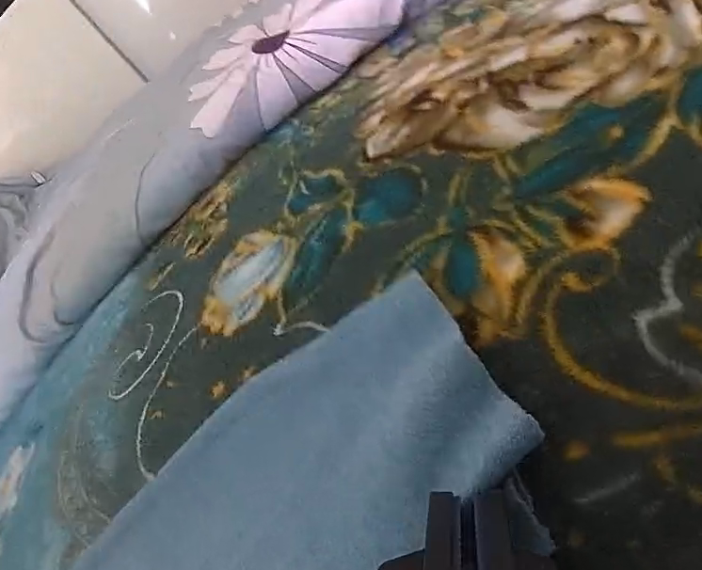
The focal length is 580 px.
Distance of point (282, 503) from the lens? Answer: Point (282, 503) has a depth from the camera of 17.2cm.
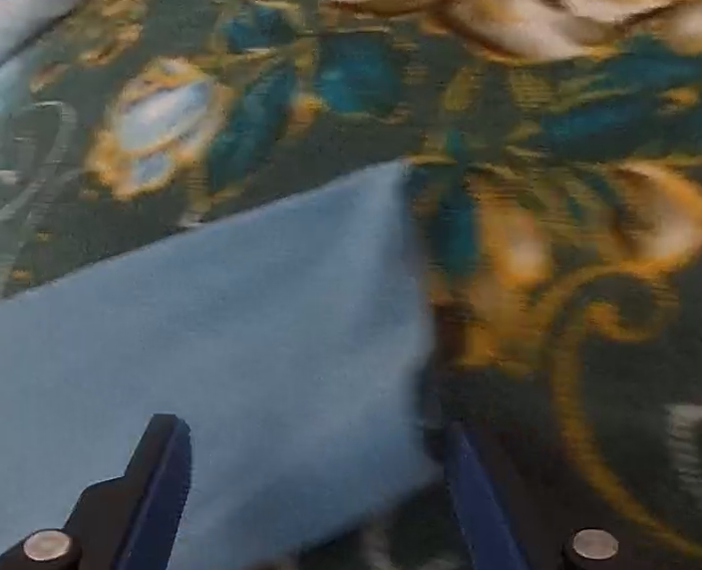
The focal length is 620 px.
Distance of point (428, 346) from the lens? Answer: Point (428, 346) has a depth from the camera of 14.3cm.
